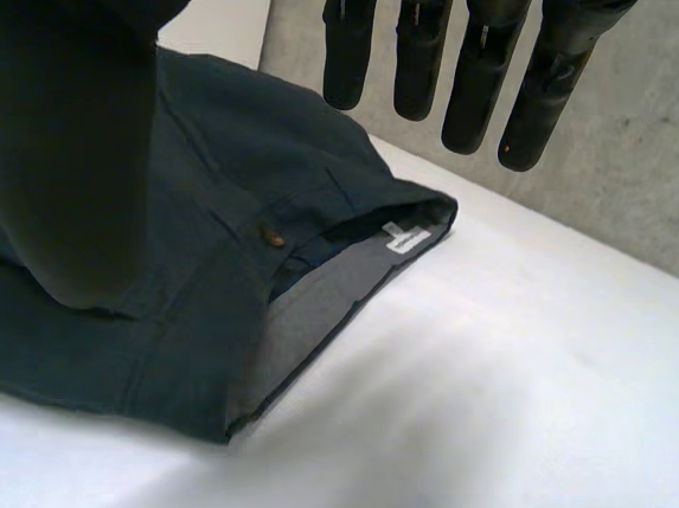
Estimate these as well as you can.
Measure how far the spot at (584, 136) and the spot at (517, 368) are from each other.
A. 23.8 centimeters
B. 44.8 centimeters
B
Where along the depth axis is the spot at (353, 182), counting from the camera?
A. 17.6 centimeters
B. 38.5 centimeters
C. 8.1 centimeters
B
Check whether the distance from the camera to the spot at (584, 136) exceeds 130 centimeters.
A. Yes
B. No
B
